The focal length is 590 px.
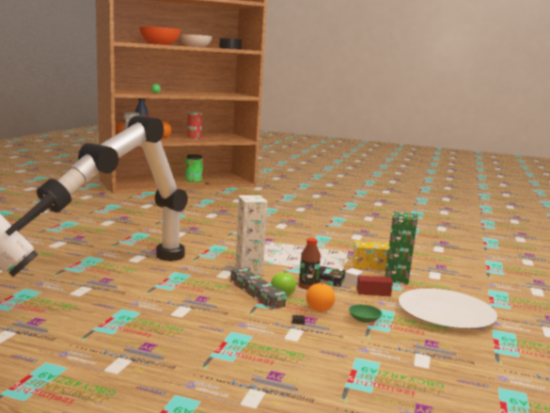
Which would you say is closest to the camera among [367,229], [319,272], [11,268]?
[11,268]

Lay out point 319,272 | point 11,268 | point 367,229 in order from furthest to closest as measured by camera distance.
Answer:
point 367,229, point 319,272, point 11,268

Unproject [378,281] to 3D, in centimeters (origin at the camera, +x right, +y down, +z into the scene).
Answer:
(27.6, 20.1, 157.1)

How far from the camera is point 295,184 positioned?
115.34 inches

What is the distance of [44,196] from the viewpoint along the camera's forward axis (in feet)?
4.363

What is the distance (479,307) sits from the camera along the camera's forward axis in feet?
4.982

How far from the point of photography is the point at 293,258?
1838 millimetres

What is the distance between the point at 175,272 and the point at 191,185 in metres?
1.087

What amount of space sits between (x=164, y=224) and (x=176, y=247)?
81 mm

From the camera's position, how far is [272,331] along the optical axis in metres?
1.328

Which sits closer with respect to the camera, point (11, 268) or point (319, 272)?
point (11, 268)

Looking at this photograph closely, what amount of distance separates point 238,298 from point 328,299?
0.237 meters

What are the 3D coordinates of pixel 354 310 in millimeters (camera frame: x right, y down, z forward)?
(197, 258, 1446)

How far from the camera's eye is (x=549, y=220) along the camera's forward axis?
2541mm

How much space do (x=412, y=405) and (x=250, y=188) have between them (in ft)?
5.912

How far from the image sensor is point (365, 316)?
1435 millimetres

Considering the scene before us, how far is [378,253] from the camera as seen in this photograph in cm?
176.8

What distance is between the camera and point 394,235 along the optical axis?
1.655 metres

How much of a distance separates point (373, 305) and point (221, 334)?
437 millimetres

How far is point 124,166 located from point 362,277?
1564mm

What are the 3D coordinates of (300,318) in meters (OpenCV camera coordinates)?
(0.060, 0.264, 1.376)
